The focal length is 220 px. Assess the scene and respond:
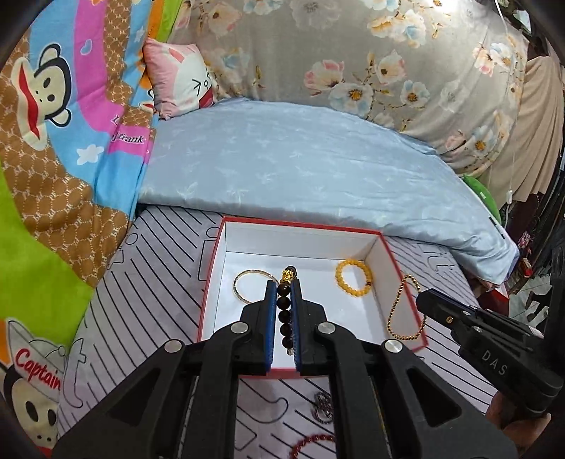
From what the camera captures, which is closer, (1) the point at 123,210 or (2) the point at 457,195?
(1) the point at 123,210

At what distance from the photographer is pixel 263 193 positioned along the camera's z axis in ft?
1.232

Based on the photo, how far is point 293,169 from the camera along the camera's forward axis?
46.2 cm

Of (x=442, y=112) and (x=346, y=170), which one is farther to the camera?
(x=442, y=112)

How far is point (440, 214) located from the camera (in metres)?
0.464

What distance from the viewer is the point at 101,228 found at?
0.278 meters

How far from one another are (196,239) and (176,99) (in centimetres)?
63.5

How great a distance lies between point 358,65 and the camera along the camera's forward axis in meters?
0.745

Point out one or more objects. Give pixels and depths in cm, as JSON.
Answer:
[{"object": "pink cartoon pillow", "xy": [180, 81], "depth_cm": 59.9}]

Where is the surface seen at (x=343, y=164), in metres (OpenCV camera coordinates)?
(0.160, -0.171, 0.540)

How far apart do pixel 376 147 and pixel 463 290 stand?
0.626 metres

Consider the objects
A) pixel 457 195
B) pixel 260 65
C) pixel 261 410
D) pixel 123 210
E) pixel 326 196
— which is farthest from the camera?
pixel 260 65

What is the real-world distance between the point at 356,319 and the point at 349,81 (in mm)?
1017

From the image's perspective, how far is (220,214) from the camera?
1.196 ft

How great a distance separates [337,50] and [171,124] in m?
0.766

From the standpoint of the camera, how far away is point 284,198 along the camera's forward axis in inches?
14.80

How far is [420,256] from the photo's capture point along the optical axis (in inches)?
14.51

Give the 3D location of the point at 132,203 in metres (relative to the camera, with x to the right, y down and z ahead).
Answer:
(-0.268, -0.046, 0.321)
